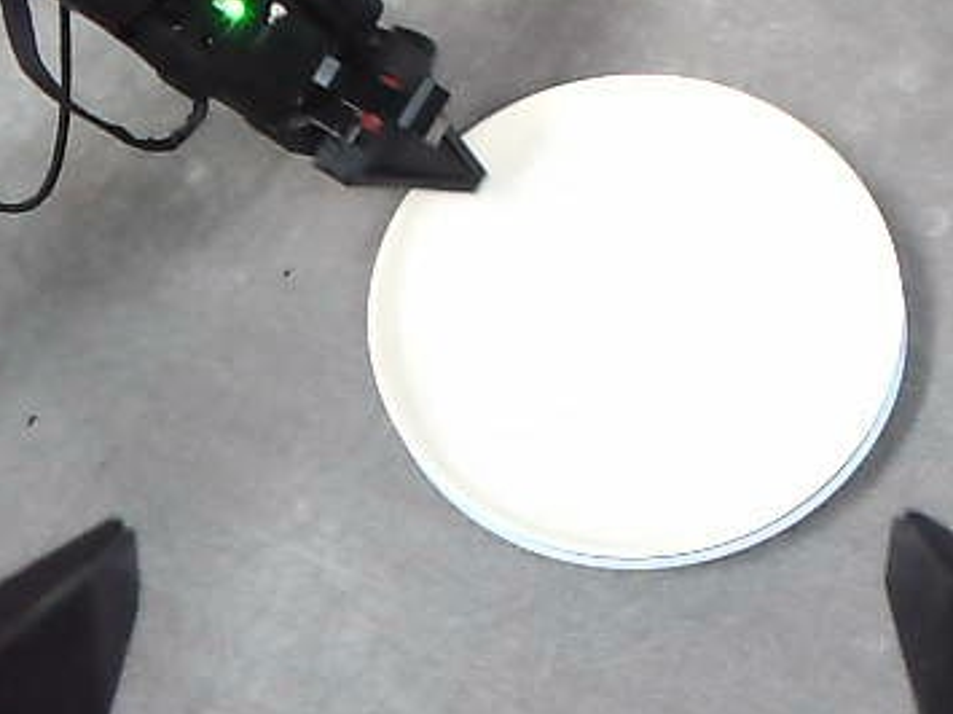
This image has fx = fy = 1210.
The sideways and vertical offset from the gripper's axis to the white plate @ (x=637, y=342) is 0.05 metres to the right and 0.13 metres down.
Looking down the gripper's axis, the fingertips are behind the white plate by 0.33 metres.
